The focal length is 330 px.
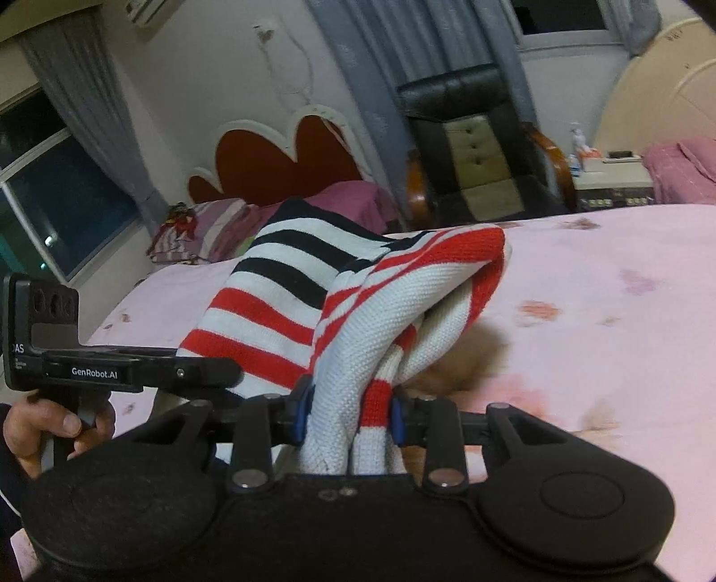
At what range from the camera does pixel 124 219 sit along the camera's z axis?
6.039 feet

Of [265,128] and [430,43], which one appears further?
[265,128]

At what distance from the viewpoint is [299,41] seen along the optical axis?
1.261 metres

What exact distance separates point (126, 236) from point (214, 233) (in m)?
0.860

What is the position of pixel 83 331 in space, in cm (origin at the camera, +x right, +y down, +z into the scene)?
(-166.5, 15.4, 155.7)

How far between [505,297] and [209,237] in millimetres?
1605

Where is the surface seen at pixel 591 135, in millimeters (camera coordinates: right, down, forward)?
(1090, -785, 1078)

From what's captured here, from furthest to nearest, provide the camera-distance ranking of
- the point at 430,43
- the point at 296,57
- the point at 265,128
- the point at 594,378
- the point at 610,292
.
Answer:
the point at 265,128 → the point at 296,57 → the point at 430,43 → the point at 610,292 → the point at 594,378

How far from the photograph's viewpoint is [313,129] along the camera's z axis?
1.547m

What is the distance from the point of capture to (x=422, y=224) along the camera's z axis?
1027 millimetres

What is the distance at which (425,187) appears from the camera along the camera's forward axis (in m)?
1.039

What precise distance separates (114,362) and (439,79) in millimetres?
1347

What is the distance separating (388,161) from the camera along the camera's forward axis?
1.474m

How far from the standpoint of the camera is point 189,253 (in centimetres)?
158.8

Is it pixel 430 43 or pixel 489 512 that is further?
pixel 430 43

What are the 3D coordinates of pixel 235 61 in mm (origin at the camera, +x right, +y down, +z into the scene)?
(-663, -1385, 1414)

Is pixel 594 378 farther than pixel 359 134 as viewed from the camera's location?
No

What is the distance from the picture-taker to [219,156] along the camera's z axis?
1.862 metres

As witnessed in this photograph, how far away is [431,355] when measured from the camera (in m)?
0.132

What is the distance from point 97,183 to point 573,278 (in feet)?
8.214

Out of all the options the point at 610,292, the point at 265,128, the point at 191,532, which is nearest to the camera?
the point at 191,532

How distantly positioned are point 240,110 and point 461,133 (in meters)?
1.300

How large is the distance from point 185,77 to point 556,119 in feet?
6.988
